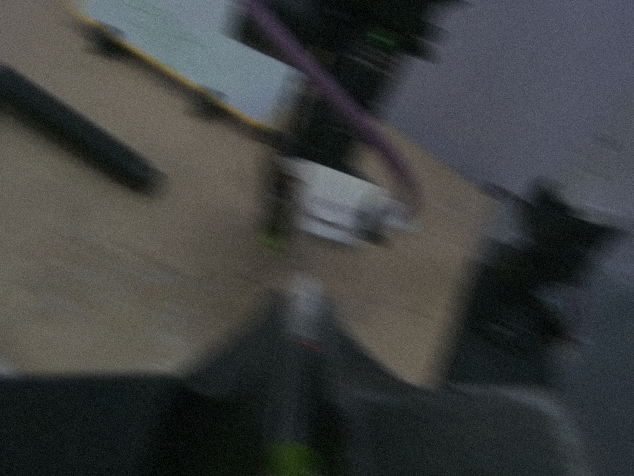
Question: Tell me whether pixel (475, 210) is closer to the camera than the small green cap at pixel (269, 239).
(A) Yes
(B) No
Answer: (B) No

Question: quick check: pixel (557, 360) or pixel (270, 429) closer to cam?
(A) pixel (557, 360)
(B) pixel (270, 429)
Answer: (B) pixel (270, 429)

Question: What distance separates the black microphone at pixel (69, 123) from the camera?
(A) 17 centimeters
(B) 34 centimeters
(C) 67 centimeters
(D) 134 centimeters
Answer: (B) 34 centimeters

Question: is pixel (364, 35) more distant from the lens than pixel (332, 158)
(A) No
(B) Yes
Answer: (A) No

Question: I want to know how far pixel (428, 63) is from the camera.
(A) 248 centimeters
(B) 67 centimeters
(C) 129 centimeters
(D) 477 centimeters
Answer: (B) 67 centimeters

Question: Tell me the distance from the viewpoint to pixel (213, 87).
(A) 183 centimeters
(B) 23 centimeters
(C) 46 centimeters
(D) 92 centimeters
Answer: (C) 46 centimeters

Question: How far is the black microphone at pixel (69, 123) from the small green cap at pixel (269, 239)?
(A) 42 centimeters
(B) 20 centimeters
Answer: (B) 20 centimeters

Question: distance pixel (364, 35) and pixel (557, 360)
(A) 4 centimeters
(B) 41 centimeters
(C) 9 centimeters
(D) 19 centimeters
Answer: (B) 41 centimeters

